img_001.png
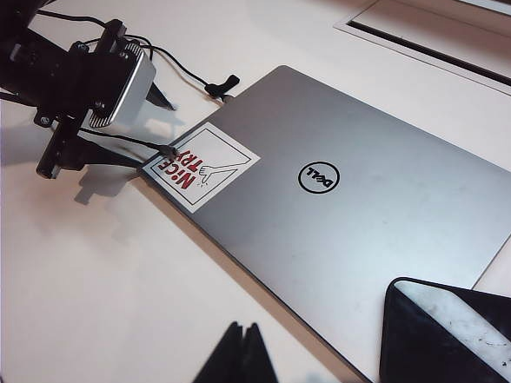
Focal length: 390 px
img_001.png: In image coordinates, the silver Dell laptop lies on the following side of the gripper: right.
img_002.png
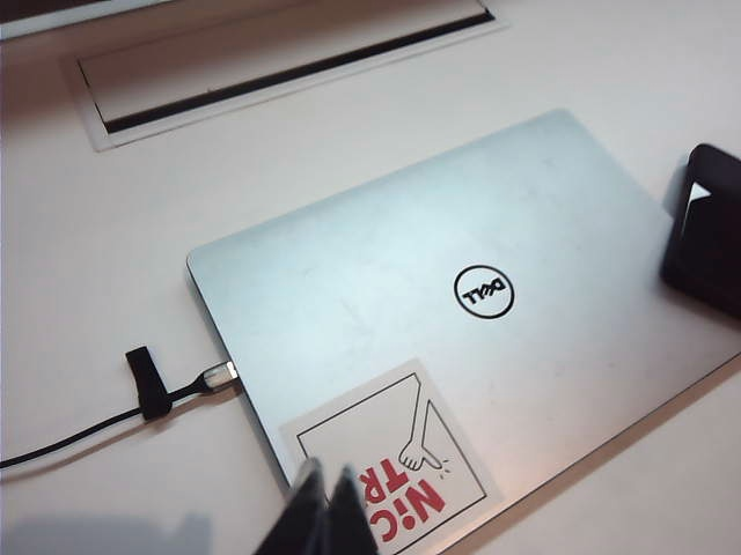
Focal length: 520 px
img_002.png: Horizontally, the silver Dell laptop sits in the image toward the right.
